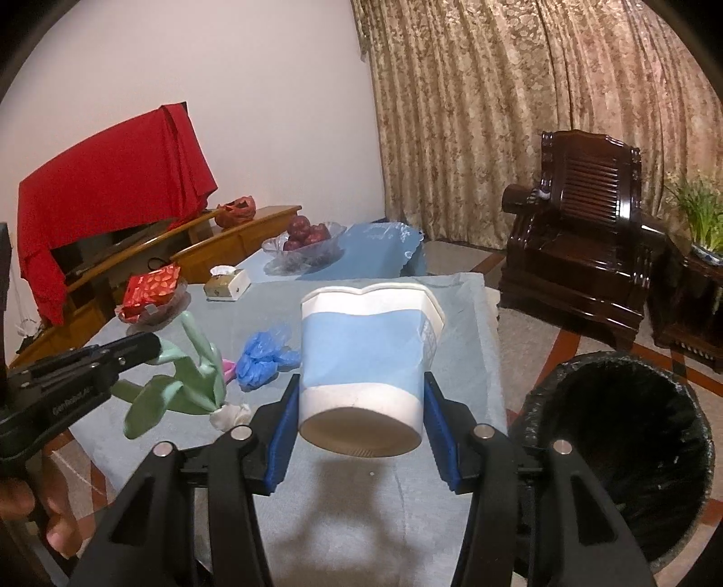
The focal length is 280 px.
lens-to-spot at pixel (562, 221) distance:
131.6 centimetres
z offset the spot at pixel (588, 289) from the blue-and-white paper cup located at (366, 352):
82.3 centimetres
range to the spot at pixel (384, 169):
247.7 centimetres
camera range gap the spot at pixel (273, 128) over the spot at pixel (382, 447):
154.6 centimetres
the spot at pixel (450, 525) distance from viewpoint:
19.3 centimetres
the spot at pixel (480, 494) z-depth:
5.0 centimetres
